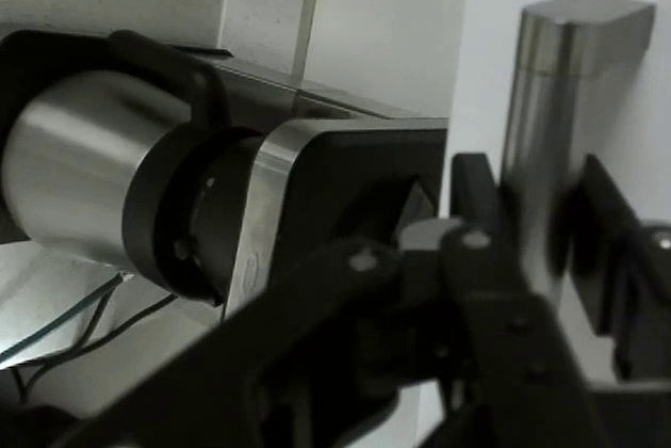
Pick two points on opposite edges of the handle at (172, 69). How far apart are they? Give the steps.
True size ≈ 10.4 cm
Edges: (127, 30), (229, 118)
Size in the image = √((229 − 127)² + (118 − 30)²) = 135 px
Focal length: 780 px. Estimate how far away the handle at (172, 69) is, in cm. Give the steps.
Distance = focal length × true size ÷ size in the image = 780 × 10.4 ÷ 135 = 60.1 cm
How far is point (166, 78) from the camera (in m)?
0.619
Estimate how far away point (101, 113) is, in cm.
57.9
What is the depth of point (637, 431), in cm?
8.9
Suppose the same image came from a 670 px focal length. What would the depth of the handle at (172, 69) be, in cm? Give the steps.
Distance = focal length × true size ÷ size in the image = 670 × 10.4 ÷ 135 = 51.6 cm
